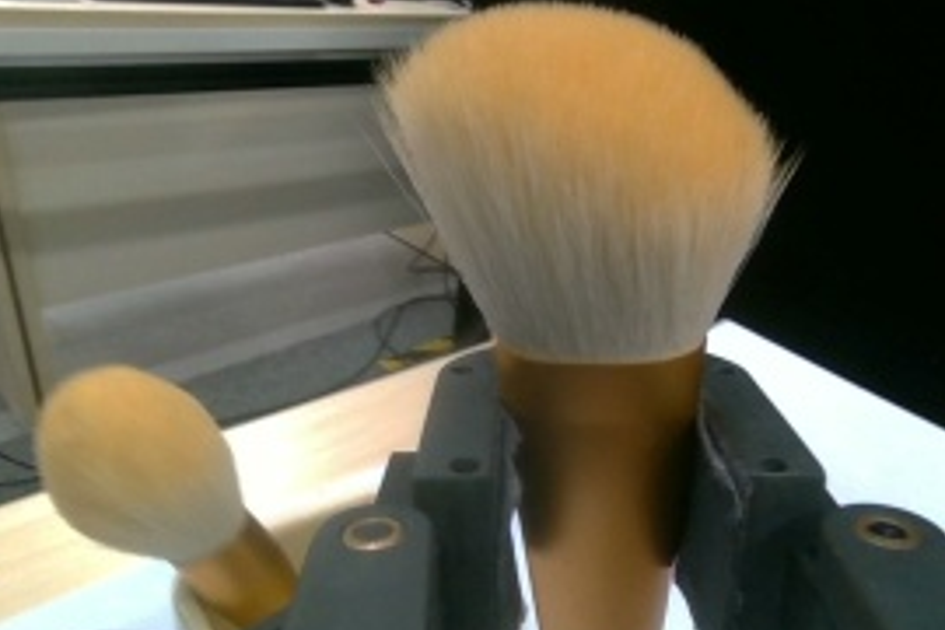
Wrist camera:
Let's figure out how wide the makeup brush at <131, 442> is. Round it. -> 3 cm
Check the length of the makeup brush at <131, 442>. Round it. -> 7 cm
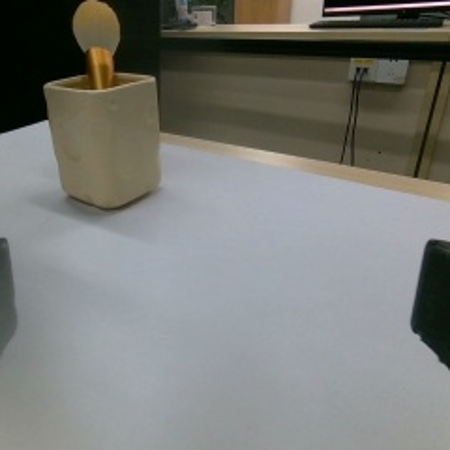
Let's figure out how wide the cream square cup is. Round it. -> 10 cm
